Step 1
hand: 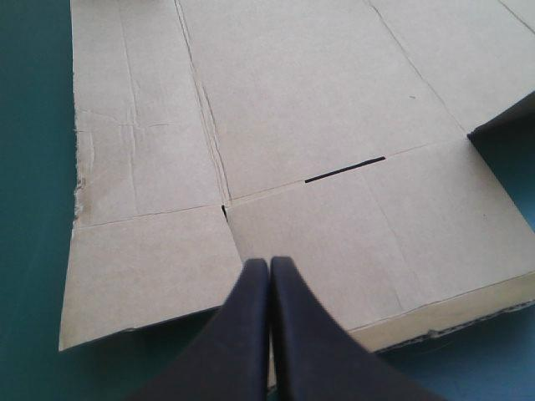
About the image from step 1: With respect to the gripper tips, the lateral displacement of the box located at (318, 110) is 4.3 cm to the right.
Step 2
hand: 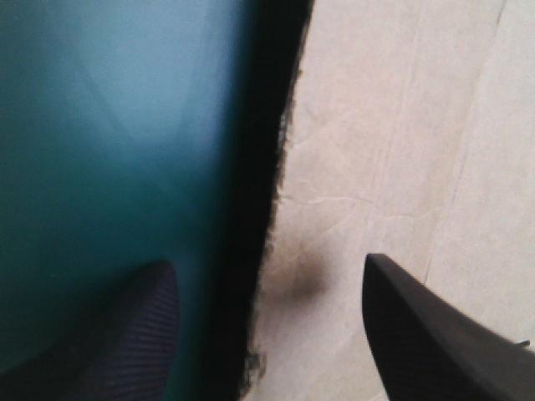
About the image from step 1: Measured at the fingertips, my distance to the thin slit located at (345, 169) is 19.0 cm.
